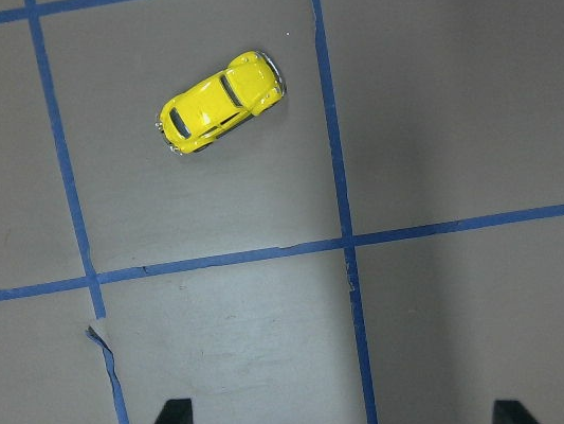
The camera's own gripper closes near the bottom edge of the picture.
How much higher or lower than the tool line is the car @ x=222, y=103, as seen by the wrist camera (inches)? up 5.4 inches
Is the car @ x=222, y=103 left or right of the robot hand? left
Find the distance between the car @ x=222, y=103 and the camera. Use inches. 15.6 inches
